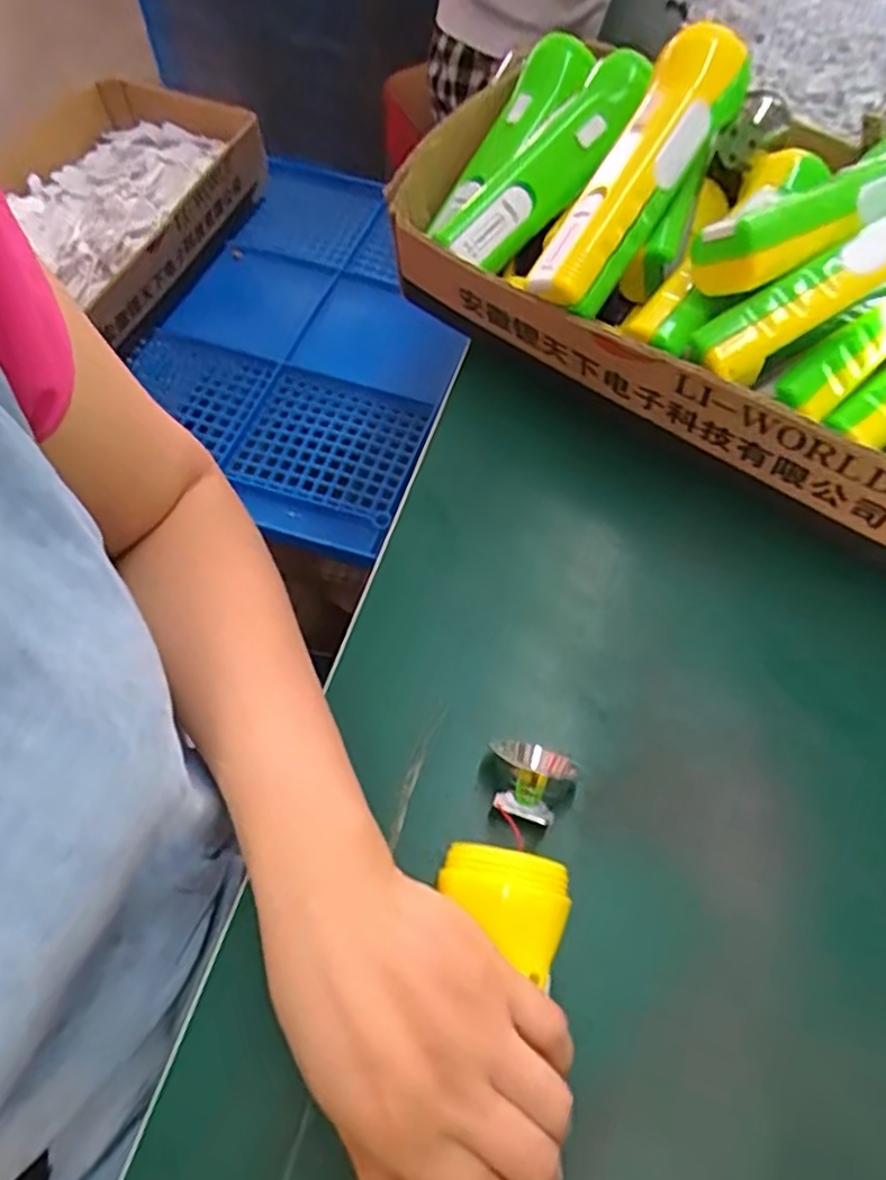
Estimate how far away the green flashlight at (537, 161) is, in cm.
43.1
